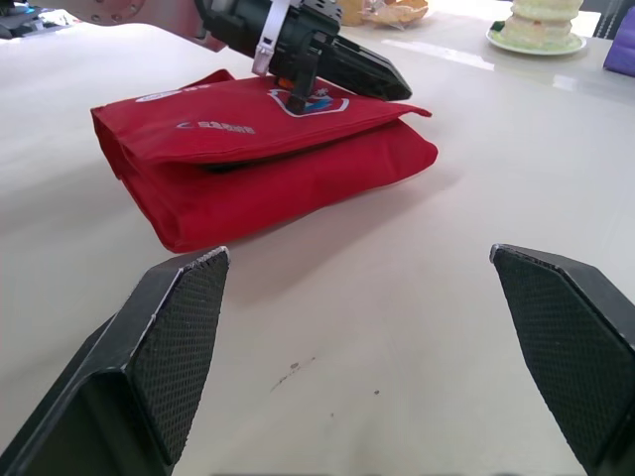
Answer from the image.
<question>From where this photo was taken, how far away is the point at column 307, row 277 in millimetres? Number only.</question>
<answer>212</answer>
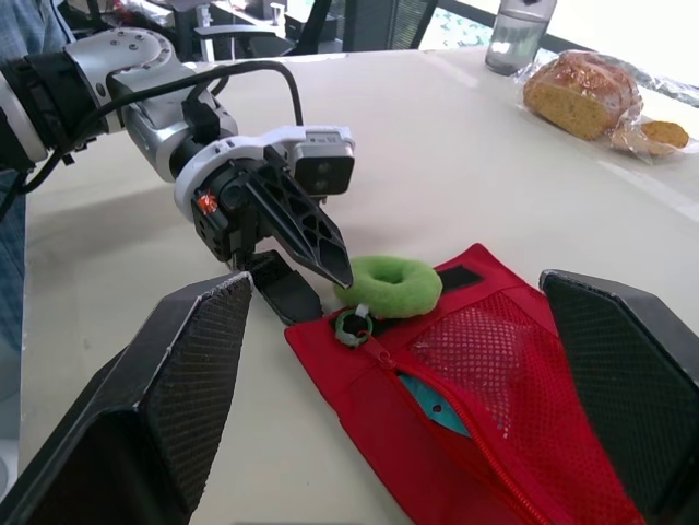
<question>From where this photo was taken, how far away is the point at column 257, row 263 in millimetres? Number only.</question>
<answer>291</answer>
